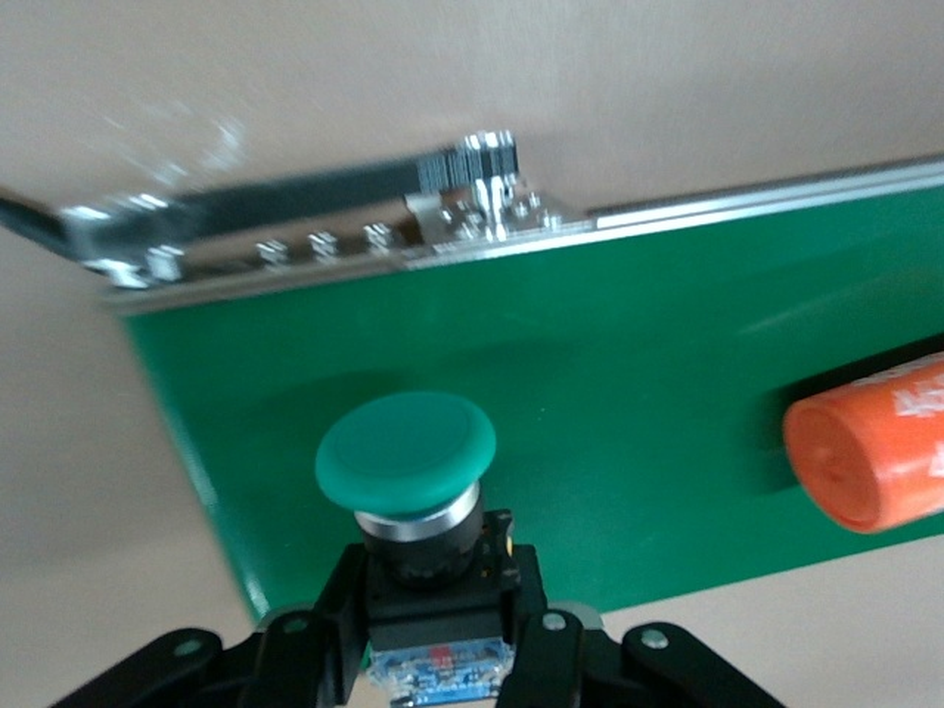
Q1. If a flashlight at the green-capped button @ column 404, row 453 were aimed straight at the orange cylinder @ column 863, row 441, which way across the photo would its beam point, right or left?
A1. right

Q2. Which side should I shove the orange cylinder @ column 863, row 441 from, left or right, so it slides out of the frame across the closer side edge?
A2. left

